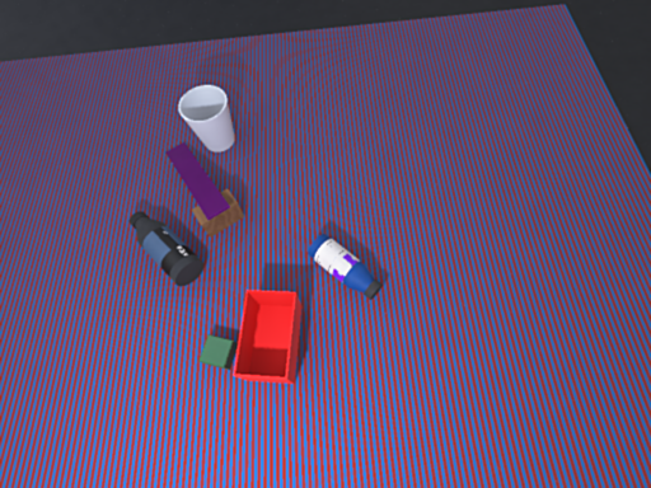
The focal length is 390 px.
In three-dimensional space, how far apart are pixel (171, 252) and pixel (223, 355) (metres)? 0.183 m.
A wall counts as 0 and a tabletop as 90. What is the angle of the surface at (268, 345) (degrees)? 90 degrees.
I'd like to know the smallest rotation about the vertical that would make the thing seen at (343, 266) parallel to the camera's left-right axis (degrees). 42 degrees.
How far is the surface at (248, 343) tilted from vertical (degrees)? 2 degrees.
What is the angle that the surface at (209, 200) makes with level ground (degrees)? 15 degrees.
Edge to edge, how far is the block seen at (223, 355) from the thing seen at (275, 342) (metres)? 0.021 m.
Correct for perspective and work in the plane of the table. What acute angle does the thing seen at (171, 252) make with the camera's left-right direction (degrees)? 44 degrees.
